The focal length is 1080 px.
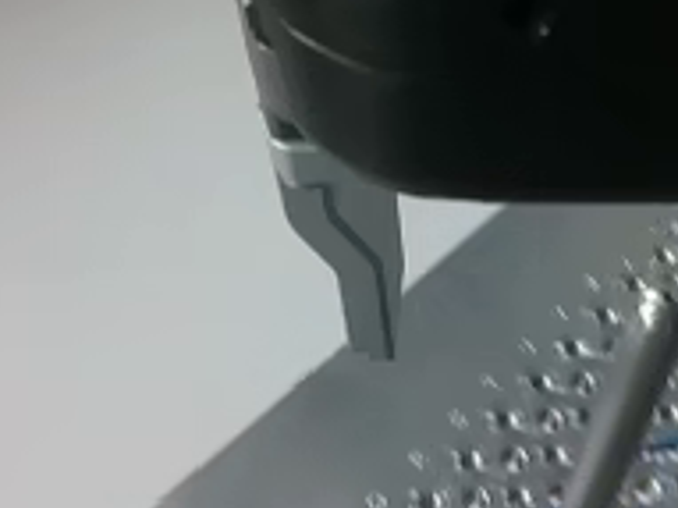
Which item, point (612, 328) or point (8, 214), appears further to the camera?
point (8, 214)

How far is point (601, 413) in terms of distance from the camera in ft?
0.699

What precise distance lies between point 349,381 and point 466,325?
47mm

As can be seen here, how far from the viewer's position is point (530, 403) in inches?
14.11

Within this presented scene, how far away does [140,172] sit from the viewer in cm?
43.3

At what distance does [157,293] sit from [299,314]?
0.050 meters

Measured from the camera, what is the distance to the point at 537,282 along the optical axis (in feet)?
1.286

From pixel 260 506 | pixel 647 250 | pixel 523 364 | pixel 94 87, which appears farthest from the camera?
pixel 94 87

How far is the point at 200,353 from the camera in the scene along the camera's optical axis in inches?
14.80

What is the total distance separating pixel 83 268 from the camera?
0.401 meters

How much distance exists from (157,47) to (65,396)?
7.11 inches

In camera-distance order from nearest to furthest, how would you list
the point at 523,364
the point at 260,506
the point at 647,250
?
the point at 260,506 → the point at 523,364 → the point at 647,250

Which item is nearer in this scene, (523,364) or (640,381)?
(640,381)

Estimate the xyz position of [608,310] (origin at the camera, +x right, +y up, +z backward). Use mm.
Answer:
(98, -21, -384)

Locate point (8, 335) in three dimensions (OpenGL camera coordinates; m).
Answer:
(-0.108, -0.027, -0.382)

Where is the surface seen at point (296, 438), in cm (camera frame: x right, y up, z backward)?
(-1.3, -5.9, -35.1)

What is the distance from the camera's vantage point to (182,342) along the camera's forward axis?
37.9 cm

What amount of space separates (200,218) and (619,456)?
0.233 meters

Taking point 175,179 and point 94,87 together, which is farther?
point 94,87

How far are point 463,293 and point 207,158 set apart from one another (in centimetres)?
12.0

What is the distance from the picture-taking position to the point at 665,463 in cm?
34.3

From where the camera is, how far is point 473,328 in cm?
37.9

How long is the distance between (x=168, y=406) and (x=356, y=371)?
0.201 feet
